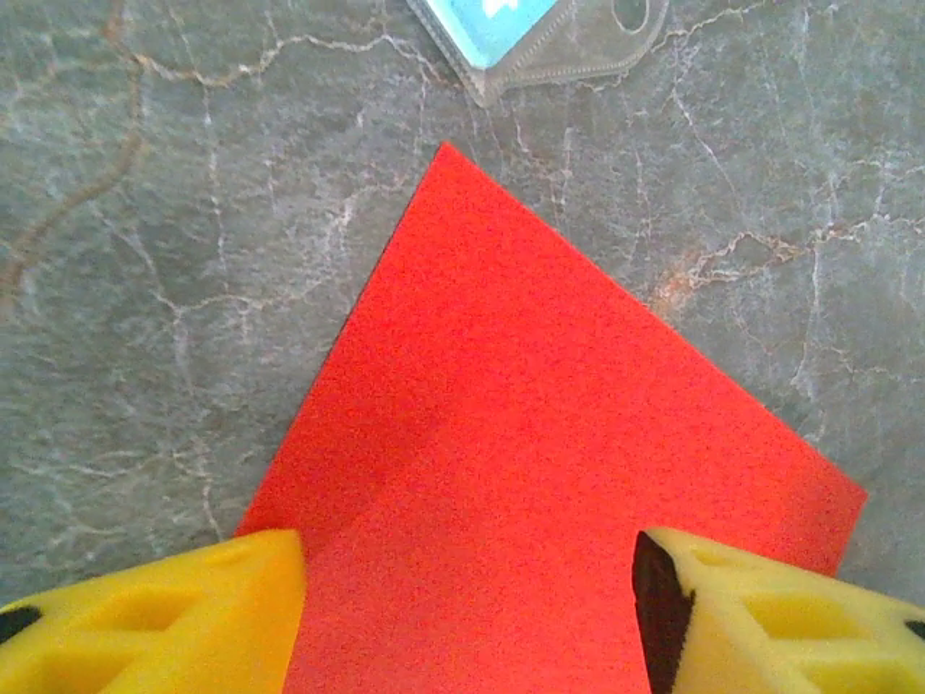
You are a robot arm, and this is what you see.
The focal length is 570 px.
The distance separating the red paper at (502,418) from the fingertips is 30 millimetres.
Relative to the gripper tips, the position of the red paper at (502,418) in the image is higher.
